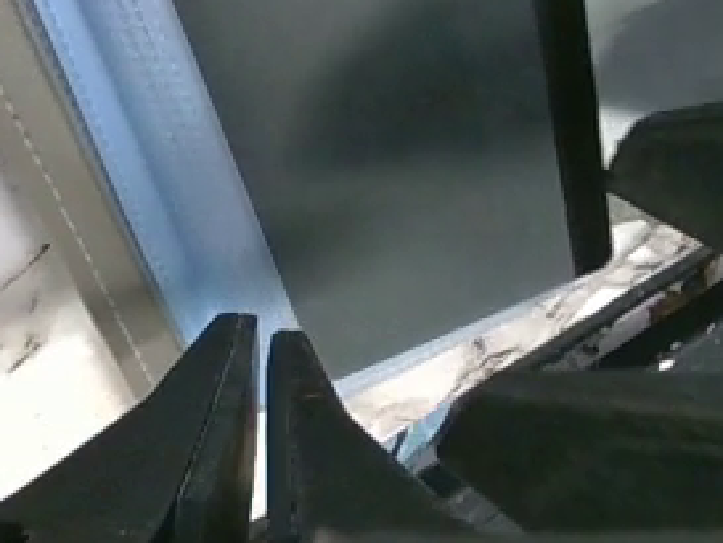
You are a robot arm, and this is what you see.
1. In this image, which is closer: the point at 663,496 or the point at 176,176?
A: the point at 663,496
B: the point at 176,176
A
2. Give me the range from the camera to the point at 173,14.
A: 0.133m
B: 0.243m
A
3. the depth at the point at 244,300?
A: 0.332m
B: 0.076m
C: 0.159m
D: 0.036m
C
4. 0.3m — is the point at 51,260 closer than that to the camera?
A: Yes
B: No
A
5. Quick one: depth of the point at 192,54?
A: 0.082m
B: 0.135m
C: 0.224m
B
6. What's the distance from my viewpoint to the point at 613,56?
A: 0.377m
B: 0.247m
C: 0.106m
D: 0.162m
D
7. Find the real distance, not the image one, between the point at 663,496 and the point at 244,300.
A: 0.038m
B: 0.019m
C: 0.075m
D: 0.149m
C
